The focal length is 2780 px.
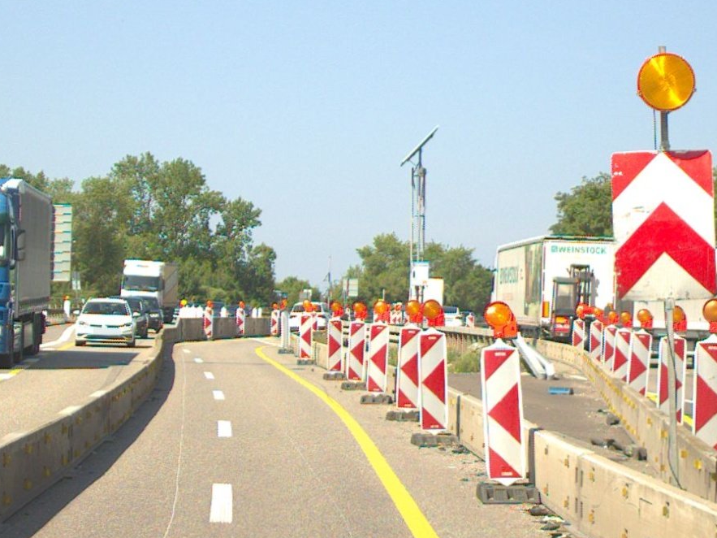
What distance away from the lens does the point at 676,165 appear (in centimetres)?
1652

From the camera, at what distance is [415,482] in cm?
2350

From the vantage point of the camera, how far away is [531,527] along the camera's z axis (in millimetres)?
19128

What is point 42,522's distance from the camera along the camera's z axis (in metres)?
18.9

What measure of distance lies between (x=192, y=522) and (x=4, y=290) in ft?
128

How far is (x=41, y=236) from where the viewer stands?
58753mm

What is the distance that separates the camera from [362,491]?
2237cm

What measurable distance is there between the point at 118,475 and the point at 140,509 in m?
4.15

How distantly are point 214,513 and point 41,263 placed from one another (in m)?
38.5

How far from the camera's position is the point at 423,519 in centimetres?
1957

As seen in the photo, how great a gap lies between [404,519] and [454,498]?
196cm

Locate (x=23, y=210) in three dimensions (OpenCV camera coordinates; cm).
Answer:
(-696, -122, 5789)

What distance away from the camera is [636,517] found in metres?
16.3

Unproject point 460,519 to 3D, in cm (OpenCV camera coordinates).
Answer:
(72, 176, 1969)

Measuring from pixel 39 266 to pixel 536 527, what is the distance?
3988 cm

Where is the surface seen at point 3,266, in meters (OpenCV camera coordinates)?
(-7.35, -0.07, 57.57)

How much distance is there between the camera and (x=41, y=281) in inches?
2288
